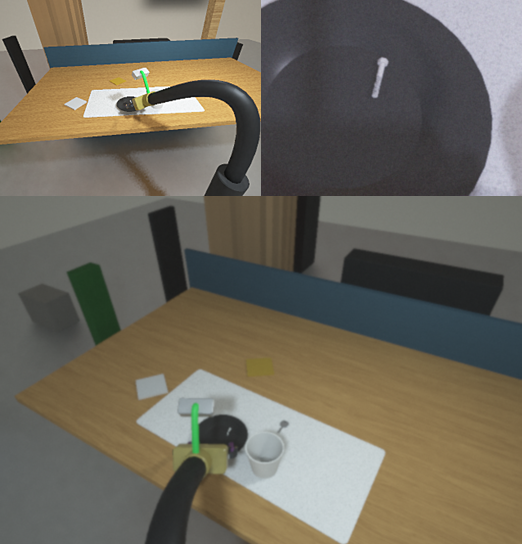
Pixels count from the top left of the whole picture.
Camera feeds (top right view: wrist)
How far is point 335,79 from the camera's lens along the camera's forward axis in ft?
0.824

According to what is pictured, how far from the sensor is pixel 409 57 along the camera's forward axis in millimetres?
260

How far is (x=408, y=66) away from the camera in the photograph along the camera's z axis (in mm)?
259

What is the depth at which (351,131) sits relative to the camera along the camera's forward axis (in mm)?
238
